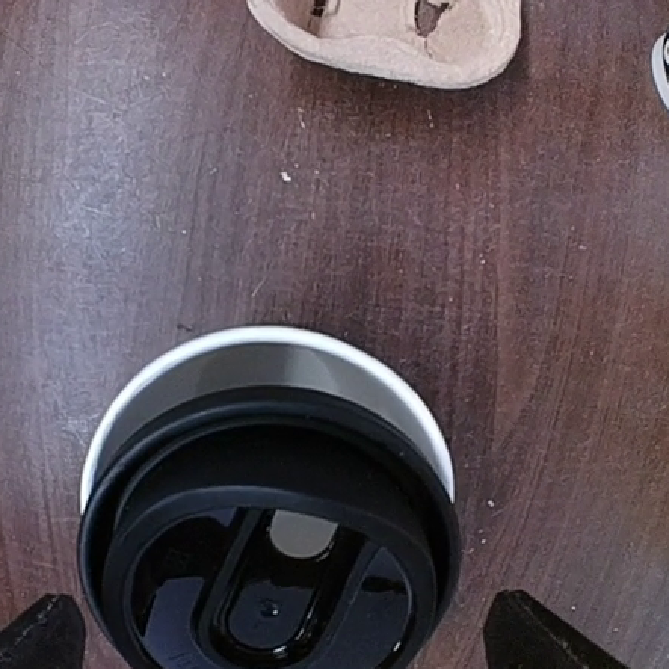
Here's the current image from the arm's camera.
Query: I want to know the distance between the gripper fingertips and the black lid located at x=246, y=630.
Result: 0.4 inches.
